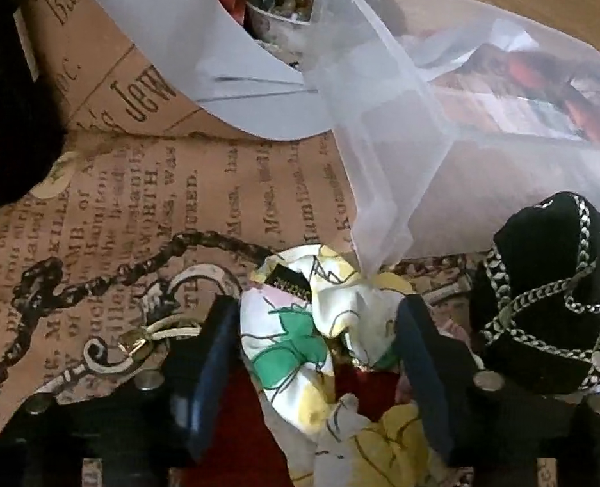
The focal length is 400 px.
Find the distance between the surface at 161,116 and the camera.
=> 0.165 m
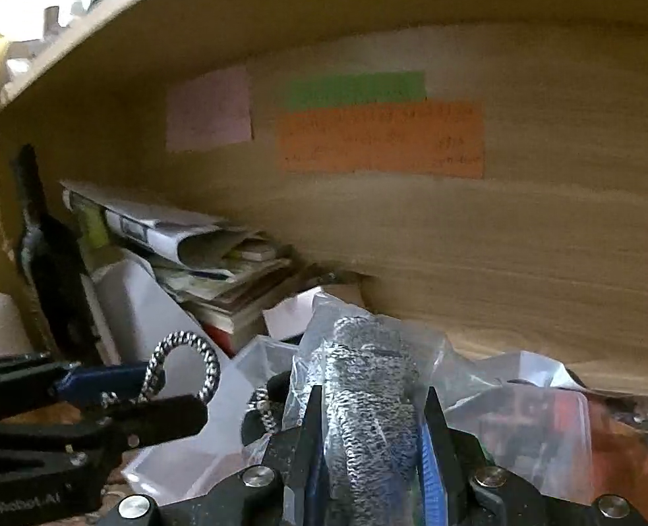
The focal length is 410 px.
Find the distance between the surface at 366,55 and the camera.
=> 0.320 m
